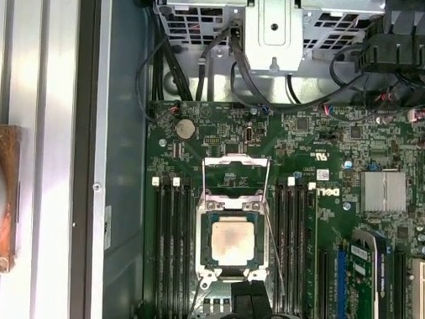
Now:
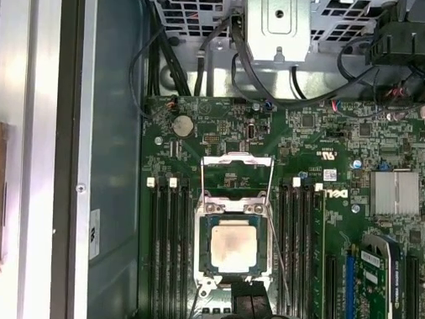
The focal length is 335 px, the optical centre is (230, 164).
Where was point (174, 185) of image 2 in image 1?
[177, 184]
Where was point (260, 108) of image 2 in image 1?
[258, 112]
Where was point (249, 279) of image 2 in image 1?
[246, 272]
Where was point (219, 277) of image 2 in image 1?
[219, 270]
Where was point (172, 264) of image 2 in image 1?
[175, 258]
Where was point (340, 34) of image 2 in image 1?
[332, 42]
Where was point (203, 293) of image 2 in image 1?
[204, 285]
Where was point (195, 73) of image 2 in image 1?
[196, 79]
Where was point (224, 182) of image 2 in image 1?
[224, 181]
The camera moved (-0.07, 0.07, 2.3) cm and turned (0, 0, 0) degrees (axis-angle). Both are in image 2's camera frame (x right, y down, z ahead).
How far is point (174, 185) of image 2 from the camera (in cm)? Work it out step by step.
Match in image 1: (177, 184)
Lens distortion: small
Corrected for the turn = (177, 184) rotated by (0, 0, 0) degrees = (177, 184)
Disparity in x = 177 - 174 = 3 px, too small to triangulate
Estimated depth ≈ 30.7 cm
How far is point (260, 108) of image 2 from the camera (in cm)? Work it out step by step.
Match in image 1: (258, 112)
Lens distortion: small
Corrected for the turn = (258, 112) rotated by (0, 0, 0) degrees = (258, 112)
Disparity in y = 112 - 108 = 4 px, too small to triangulate
Estimated depth ≈ 32.9 cm
